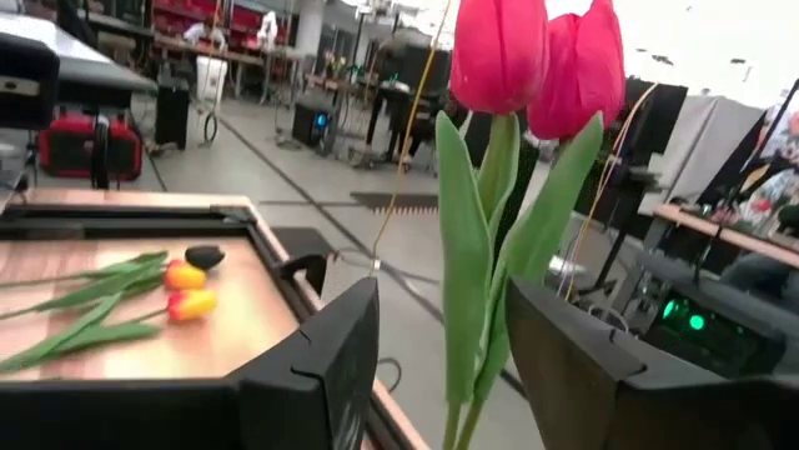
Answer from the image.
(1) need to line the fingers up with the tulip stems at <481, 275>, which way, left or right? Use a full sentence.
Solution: To bring the tool in line with the tulip stems at <481, 275>, nudge it right.
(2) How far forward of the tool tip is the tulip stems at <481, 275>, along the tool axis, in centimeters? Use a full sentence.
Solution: Ignoring sideways offset, the tulip stems at <481, 275> is ahead of the fingertips along the gripper's axis by 3.2 cm.
